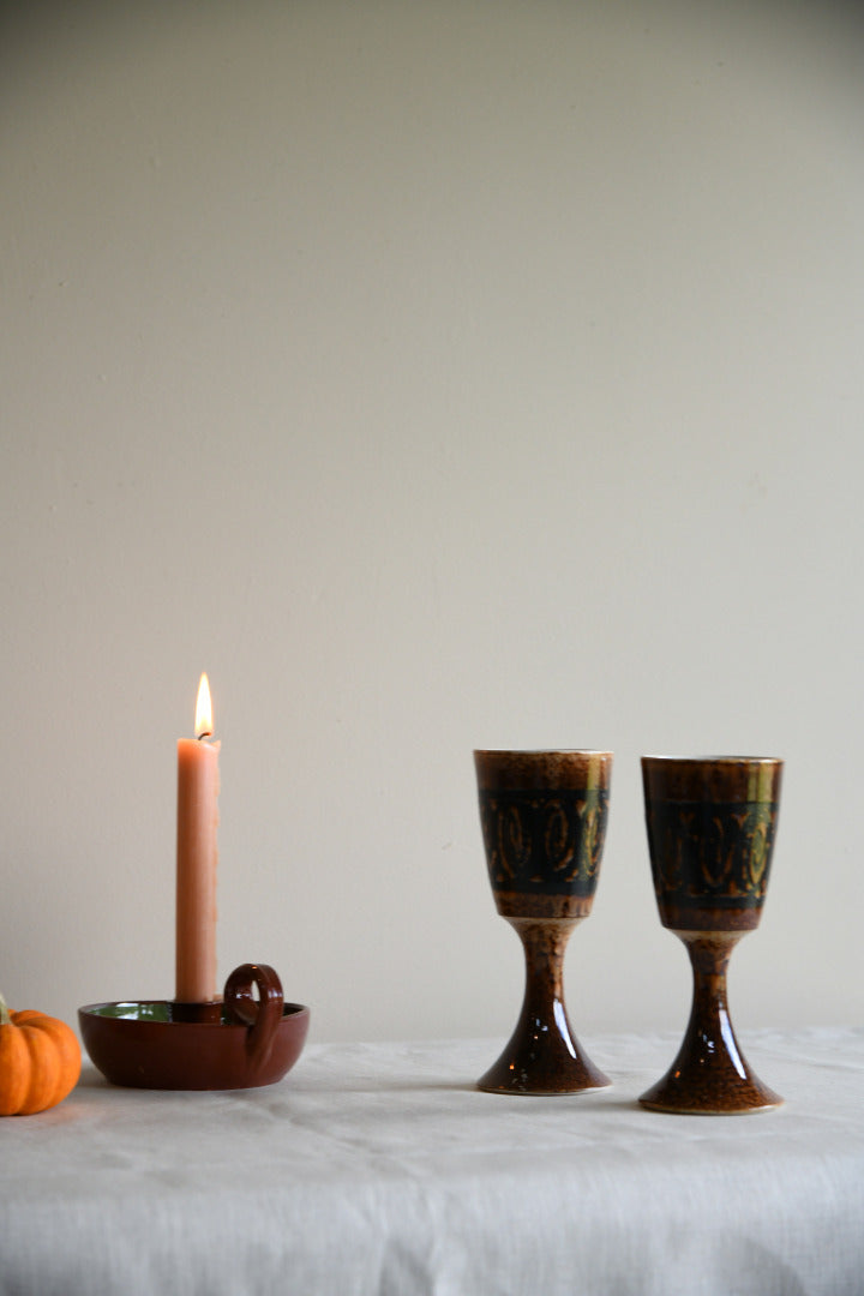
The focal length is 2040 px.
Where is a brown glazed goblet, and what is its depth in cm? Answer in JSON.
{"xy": [711, 911], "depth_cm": 96.0}
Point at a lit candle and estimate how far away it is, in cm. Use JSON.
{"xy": [197, 859], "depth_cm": 102.8}
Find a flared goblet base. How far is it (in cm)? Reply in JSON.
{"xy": [711, 1045], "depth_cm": 96.7}
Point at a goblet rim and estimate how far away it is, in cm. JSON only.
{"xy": [717, 760], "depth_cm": 95.2}
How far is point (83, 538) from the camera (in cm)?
117.7
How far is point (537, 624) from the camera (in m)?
1.27
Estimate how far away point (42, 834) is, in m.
1.16
